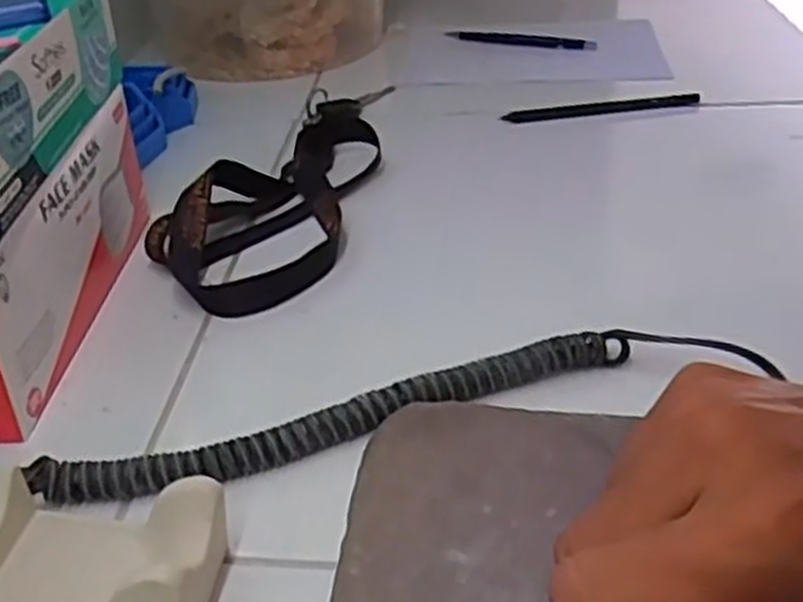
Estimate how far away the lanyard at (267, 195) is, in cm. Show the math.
Edge pixels: (144, 245), (393, 88)
Actual size ~ 17.5 cm
Size in the image = sqrt((393 - 144)**2 + (245 - 88)**2) = 294 px
Focal length ~ 890 px
Depth = focal length * actual size / size in the image = 890 * 17.5 / 294 = 53.0 cm
